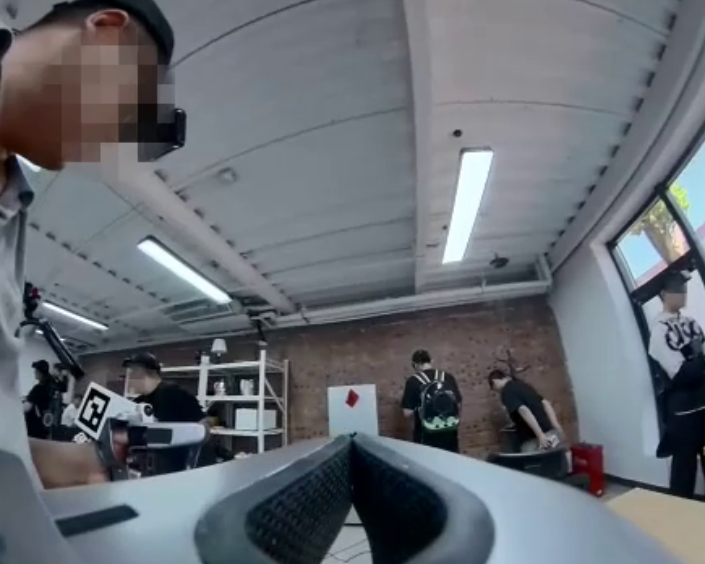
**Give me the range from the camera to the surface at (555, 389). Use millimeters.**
2103

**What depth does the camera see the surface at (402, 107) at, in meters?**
1.549

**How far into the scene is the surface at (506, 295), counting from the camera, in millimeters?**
2680

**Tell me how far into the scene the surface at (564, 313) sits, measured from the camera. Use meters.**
2.167

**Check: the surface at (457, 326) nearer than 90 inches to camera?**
No.

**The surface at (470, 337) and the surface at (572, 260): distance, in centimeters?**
145.2

